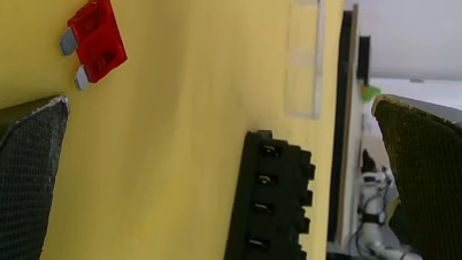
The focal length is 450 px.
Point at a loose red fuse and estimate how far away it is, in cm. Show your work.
Location: (93, 38)
Edge pixels: (78, 10), (108, 74)
Apparent size = √((108 − 78)² + (74 − 10)²) = 71 px
True size ≈ 1.8 cm
Distance = focal length × true size / apparent size = 450 × 1.8 / 71 = 11.4 cm
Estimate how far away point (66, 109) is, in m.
0.098
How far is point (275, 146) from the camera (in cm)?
23.4
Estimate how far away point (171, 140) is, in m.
0.153
